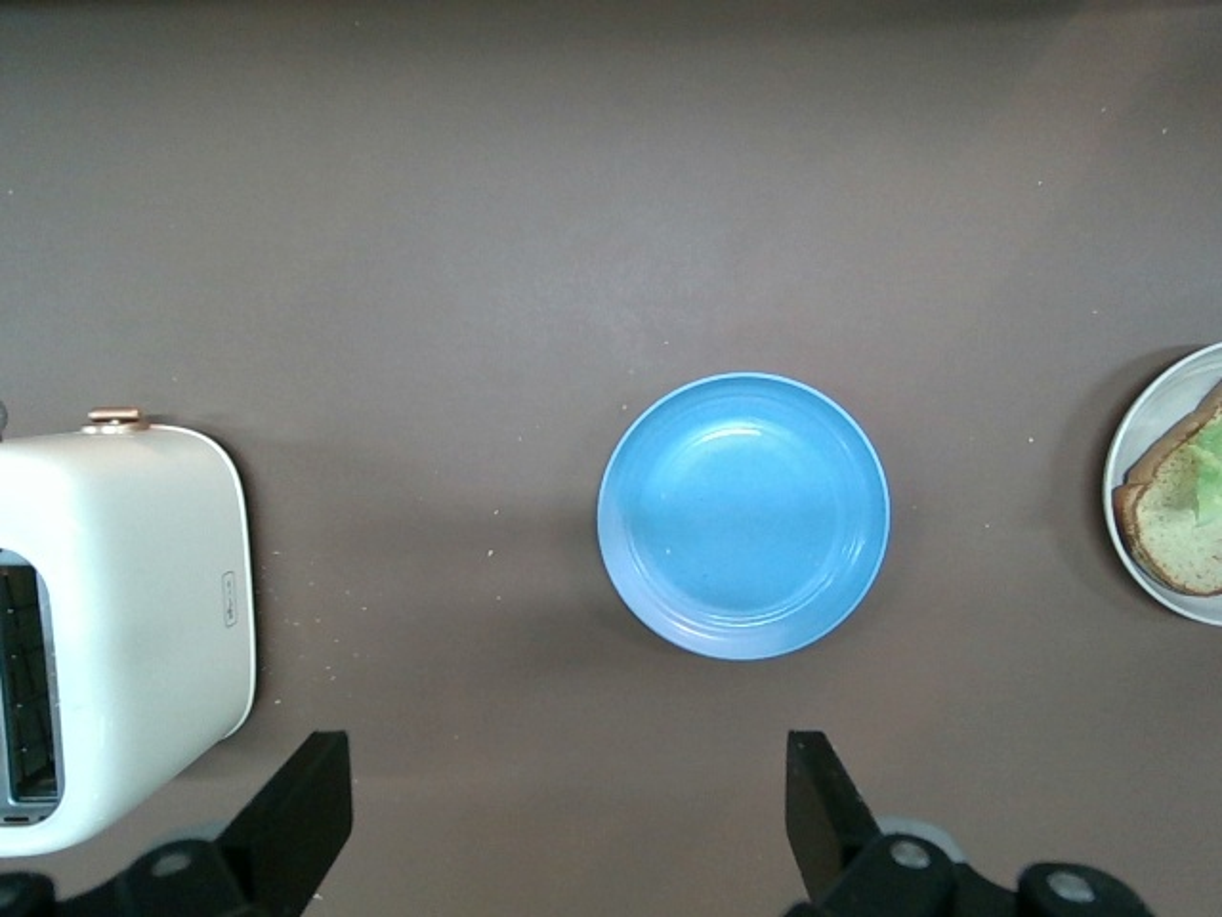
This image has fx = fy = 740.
How wide should I open the fingers to get around the blue plate at pixel 745,507?
(1) 93.7 cm (2) 204.0 cm (3) 43.1 cm (4) 19.8 cm
Answer: 4
For the bread at pixel 1169,530 and the cream toaster at pixel 125,543, whose distance to the camera is larger?
(1) the bread (2) the cream toaster
Answer: 1
